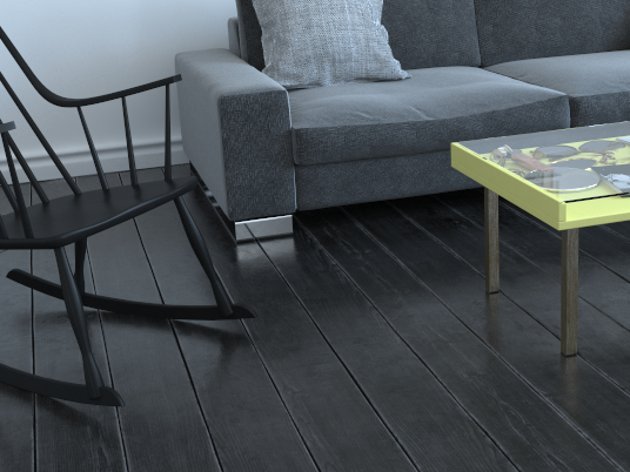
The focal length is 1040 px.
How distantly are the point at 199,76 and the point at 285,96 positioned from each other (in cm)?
46

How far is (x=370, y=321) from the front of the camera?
2.64 meters

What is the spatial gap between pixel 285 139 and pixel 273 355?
943 mm

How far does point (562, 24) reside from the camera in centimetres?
412

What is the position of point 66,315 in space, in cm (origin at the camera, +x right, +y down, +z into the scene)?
(-67, 21, 280)

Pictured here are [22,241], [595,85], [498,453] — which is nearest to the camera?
[498,453]

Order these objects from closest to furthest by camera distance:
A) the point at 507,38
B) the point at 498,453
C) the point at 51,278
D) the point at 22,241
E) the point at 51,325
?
1. the point at 498,453
2. the point at 22,241
3. the point at 51,325
4. the point at 51,278
5. the point at 507,38

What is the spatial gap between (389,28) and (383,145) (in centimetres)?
85

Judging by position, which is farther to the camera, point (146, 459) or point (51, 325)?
point (51, 325)

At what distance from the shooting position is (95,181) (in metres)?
4.15

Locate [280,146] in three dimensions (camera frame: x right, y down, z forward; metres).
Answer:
(-0.11, -0.28, 3.22)

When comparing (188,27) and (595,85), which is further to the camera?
(188,27)

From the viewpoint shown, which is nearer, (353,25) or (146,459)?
(146,459)

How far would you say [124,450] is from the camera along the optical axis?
7.03 ft

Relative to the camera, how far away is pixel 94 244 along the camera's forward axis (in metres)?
3.37

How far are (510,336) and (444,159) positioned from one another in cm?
101

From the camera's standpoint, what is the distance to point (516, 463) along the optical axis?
77.1 inches

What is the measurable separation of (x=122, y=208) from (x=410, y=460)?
0.85 m

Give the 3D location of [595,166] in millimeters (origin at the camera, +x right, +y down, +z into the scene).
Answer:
(2838, -710, 10402)

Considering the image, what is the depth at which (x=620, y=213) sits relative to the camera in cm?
222

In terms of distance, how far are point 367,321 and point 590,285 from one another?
63cm

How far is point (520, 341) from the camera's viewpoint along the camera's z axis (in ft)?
8.11

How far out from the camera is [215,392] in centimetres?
232
